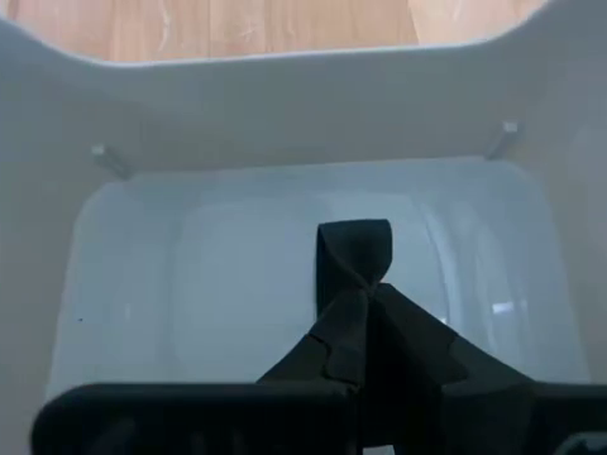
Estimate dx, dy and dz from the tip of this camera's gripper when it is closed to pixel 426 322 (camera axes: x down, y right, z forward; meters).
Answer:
(-0.001, 0.007, -0.031)

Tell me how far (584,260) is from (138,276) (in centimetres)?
15.1

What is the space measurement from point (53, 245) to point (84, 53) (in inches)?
3.73

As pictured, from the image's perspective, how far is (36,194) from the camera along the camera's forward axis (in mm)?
135

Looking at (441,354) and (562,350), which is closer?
(441,354)

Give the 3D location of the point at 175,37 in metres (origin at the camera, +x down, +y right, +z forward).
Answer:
(-0.085, -0.057, 0.186)

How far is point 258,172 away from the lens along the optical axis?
0.157 m

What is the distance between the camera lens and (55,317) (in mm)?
145

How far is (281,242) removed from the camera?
14.7 centimetres

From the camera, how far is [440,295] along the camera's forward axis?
0.137m

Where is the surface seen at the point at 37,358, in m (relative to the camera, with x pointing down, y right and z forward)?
(0.043, -0.087, 0.137)

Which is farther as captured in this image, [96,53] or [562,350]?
[96,53]

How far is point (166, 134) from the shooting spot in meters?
0.142

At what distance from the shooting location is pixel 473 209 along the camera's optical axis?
144 millimetres

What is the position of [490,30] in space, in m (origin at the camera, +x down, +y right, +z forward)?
(-0.087, 0.082, 0.174)

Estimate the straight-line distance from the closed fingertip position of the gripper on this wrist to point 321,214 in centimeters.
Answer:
4.8

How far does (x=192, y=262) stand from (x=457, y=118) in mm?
104

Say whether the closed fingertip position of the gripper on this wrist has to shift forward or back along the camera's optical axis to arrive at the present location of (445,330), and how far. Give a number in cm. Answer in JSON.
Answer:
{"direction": "back", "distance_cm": 3.5}

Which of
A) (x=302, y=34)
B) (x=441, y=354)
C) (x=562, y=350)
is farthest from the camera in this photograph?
(x=302, y=34)

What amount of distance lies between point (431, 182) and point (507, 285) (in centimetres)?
4.5

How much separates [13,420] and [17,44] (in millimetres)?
108

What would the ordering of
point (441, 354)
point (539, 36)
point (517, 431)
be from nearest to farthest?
1. point (517, 431)
2. point (441, 354)
3. point (539, 36)

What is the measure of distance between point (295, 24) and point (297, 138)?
0.072m

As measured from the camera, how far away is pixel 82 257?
6.02 inches

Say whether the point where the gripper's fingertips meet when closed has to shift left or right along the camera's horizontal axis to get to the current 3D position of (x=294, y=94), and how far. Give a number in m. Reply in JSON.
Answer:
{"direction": "left", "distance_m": 0.020}

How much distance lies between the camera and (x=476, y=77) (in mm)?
117
